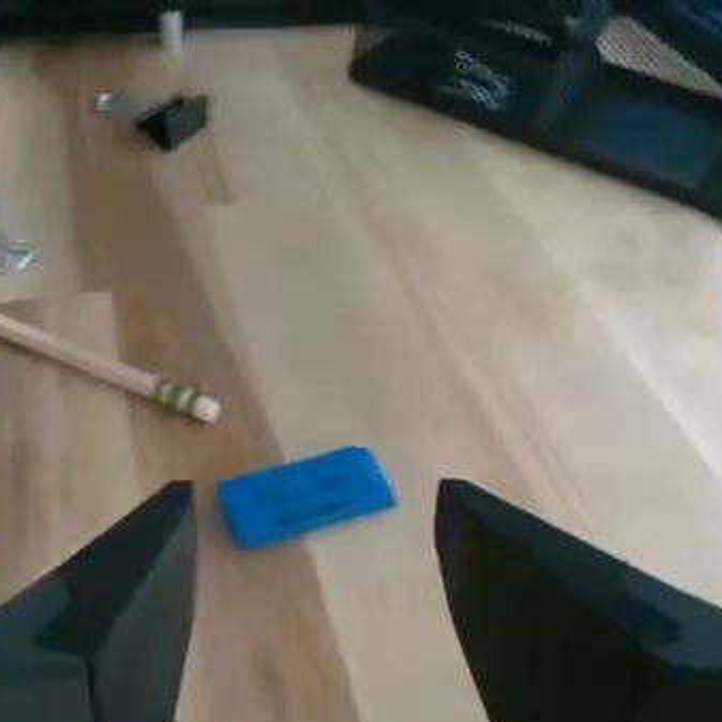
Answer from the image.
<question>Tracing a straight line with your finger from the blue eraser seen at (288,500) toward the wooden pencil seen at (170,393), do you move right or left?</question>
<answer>Left.</answer>
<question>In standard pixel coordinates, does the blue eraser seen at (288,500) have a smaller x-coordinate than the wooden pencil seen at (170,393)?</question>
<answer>No.</answer>
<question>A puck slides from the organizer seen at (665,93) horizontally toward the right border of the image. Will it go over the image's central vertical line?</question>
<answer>No.</answer>
